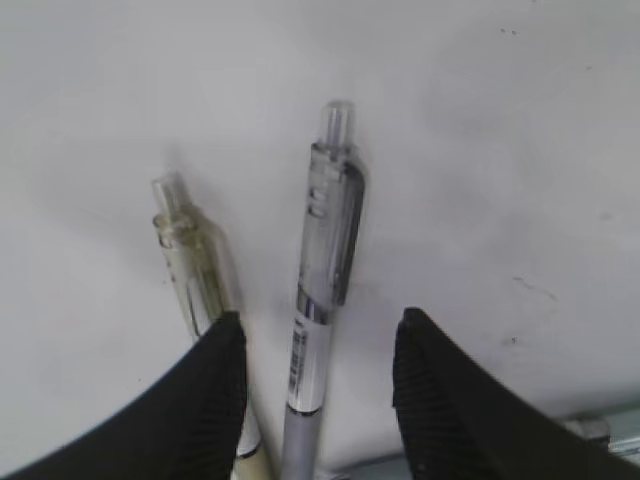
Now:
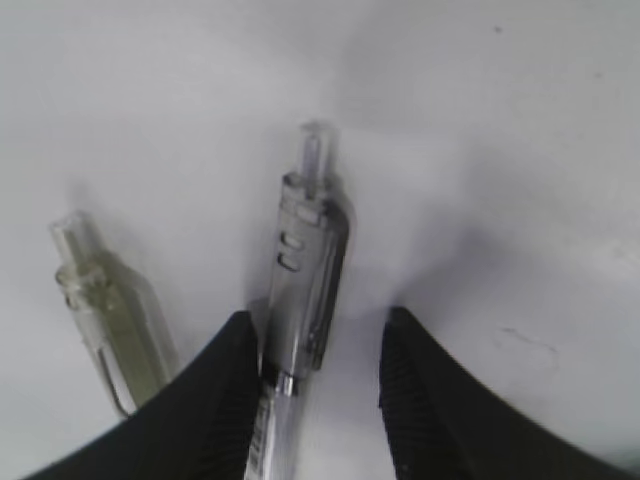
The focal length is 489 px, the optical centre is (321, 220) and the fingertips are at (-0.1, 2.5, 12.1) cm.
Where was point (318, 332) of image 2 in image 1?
[342, 273]
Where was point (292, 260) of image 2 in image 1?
[320, 210]
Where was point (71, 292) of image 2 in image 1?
[166, 234]
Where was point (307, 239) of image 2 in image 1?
[331, 193]
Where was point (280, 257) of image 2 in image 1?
[310, 208]
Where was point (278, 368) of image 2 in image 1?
[311, 301]
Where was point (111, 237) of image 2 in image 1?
[197, 193]
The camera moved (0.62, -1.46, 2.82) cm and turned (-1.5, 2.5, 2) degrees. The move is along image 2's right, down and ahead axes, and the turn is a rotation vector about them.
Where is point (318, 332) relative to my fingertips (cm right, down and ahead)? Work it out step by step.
In image 1: (342, 273)
Lens distortion: small
With the camera's turn undone = (342, 273) rotated by (1.5, -2.5, -2) degrees = (322, 260)
Shift in y = 260 − 332 = -72 px
Pixels from centre = 260 − 220 = 40 px
Depth = (focal length × move down − pixels from centre × move ahead) / shift = (489 × (-1.46) − 40 × 2.82) / (-72) = (-713.94 − 112.8) / (-72) = -826.74 / (-72) = 11.5 cm
Right of the camera = (x − centre x) × depth / focal length = (318 − 321) × 11.5 / 489 = -0.1 cm
Down from the camera = (y − centre y) × depth / focal length = (332 − 220) × 11.5 / 489 = 2.6 cm
From the fingertips = (right, down, depth) − fingertips = (-0.1, 2.6, 11.5) − (-0.1, 2.5, 12.1) = (0.0, 0.1, -0.6) cm
Between the fingers? yes
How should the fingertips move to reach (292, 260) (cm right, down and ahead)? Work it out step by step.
In image 1: (320, 210)
Lens distortion: small
With the camera's turn undone = (320, 210) rotated by (1.5, -2.5, -2) degrees = (298, 198)
Shift in y = 198 − 260 = -62 px
Pixels from centre = 198 − 220 = -22 px
Depth = (focal length × move down − pixels from centre × move ahead) / shift = (489 × (-1.46) − (-22) × 2.82) / (-62) = (-713.94 − (-62.04)) / (-62) = -651.9 / (-62) = 10.5 cm
Right of the camera = (x − centre x) × depth / focal length = (292 − 321) × 10.5 / 489 = -0.6 cm
Down from the camera = (y − centre y) × depth / focal length = (260 − 220) × 10.5 / 489 = 0.9 cm
From the fingertips = (right, down, depth) − fingertips = (-0.6, 0.9, 10.5) − (-0.1, 2.5, 12.1) = (-0.5, -1.6, -1.6) cm
Between the fingers? no
